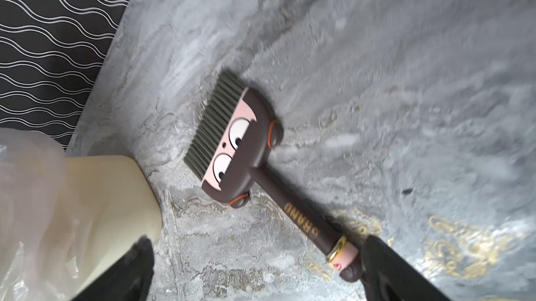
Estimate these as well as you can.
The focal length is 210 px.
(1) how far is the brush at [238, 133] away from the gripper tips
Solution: About 180 mm from the brush at [238, 133].
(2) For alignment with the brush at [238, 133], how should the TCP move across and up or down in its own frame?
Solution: Move the gripper 24 mm to the left and 37 mm down.
